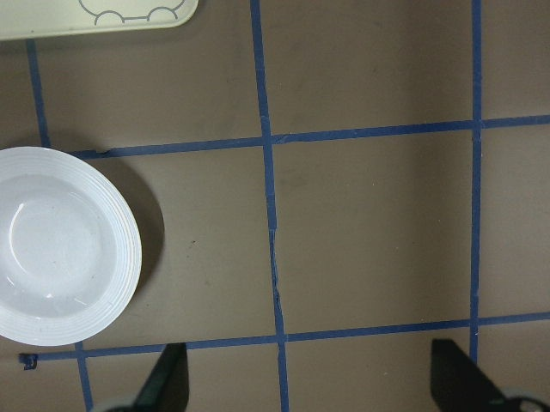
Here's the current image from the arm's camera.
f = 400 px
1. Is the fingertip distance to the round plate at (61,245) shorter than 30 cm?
no
